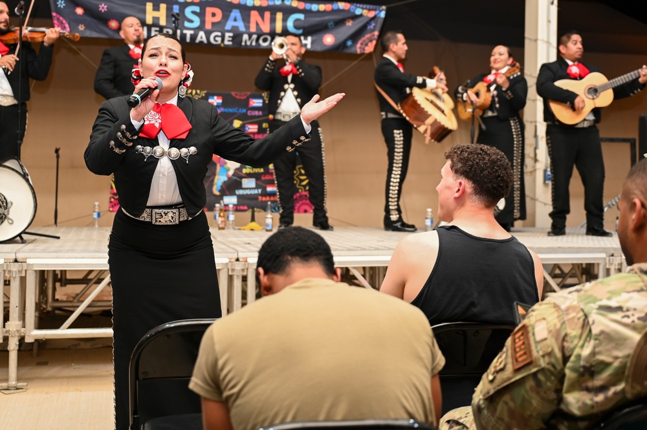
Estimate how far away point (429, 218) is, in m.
7.129
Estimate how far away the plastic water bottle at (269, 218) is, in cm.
684.8
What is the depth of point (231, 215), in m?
7.367
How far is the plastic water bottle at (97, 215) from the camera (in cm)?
733.2
